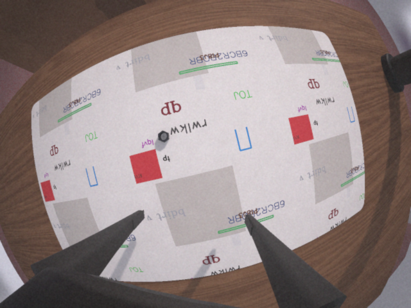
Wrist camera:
Quick one: depth of pixel 47,112, in millimetres?
=> 146mm
Range to pixel 61,127, in millimetres?
=> 147mm
Distance from pixel 202,7 to the nut seen at 160,135, in millimetres?
=> 173mm
camera to pixel 202,7 distance pls
Use millimetres.
=> 149mm
Estimate the distance from the camera to the nut seen at 160,135. Use millimetres.
=> 148mm
the depth at pixel 30,203, in millimetres?
=> 149mm
